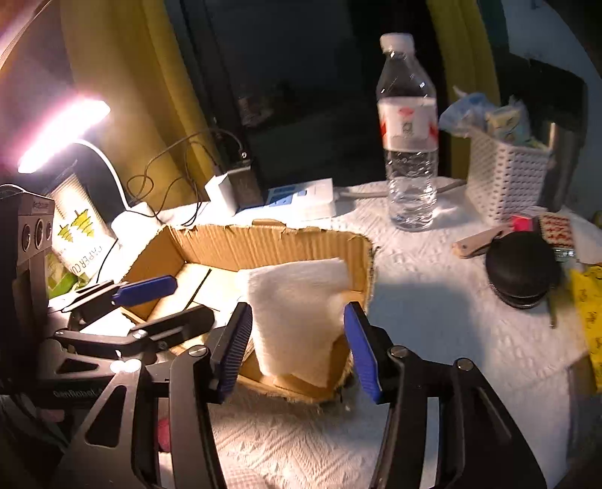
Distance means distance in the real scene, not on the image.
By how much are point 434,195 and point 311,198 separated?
167mm

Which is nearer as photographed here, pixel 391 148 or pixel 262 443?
pixel 262 443

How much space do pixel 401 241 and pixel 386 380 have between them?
214 mm

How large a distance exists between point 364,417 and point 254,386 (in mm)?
90

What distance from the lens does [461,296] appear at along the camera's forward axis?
0.177m

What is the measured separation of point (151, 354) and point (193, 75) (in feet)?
1.868

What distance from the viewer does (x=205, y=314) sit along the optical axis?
12.4cm

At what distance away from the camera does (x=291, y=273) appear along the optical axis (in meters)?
0.146

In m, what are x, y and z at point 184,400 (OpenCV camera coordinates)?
(-0.033, 0.045, 0.050)

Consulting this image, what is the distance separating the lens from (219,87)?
535 mm

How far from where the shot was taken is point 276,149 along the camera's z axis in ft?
2.273

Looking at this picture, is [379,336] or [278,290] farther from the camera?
[278,290]

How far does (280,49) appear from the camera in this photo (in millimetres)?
495

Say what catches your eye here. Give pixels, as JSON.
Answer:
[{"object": "lit lamp", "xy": [63, 132]}, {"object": "black round case", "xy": [521, 267]}, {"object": "water bottle", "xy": [410, 132]}, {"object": "white perforated basket", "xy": [504, 176]}]

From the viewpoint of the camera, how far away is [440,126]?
0.937ft

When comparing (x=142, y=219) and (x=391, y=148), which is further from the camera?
(x=142, y=219)

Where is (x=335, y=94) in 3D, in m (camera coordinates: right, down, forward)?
(0.115, -0.465, 0.595)

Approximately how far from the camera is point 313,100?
60.3cm
